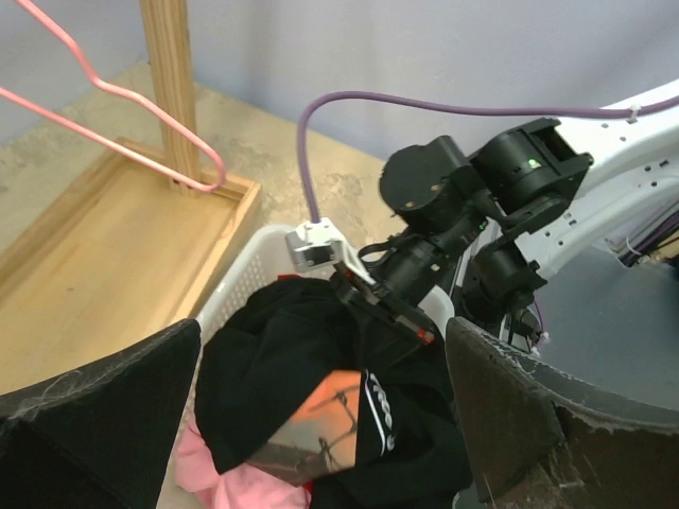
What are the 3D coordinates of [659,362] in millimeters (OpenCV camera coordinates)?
(499, 165, 647)

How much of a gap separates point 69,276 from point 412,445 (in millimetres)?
476

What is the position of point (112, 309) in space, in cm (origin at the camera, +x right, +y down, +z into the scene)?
(-29.5, 6.5, 52.1)

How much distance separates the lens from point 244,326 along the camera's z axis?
1.430 ft

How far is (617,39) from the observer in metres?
0.58

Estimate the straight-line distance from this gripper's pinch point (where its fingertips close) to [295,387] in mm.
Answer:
214

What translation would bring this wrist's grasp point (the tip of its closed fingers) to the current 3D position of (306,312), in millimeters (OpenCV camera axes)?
(-33, 32, 288)

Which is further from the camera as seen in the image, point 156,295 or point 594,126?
point 156,295

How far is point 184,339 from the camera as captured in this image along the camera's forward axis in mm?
132

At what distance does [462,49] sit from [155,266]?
1.895 ft

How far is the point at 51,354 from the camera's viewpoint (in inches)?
18.66

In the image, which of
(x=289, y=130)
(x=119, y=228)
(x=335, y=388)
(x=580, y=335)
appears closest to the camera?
(x=335, y=388)

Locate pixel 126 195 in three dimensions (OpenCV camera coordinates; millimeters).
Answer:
(-334, -96, 627)

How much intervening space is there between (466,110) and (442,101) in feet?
0.17

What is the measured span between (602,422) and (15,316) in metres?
0.61

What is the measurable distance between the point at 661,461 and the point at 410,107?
78.0 centimetres

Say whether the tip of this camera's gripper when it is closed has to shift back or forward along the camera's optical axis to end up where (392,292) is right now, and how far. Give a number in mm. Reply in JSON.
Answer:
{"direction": "forward", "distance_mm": 217}

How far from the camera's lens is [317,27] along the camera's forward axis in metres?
0.72

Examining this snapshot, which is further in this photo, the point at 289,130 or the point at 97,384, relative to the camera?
the point at 289,130

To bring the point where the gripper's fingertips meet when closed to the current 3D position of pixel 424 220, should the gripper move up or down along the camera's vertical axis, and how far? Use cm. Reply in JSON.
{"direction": "up", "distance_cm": 5.5}

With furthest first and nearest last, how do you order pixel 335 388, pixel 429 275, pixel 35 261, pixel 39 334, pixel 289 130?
pixel 289 130 > pixel 35 261 > pixel 39 334 > pixel 429 275 > pixel 335 388

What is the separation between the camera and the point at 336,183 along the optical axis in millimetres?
746

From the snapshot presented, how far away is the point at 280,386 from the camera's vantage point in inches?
13.59

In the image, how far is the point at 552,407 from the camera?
7.3 cm

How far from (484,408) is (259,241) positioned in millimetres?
430

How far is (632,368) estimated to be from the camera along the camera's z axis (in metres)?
0.63

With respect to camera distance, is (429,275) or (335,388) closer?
(335,388)
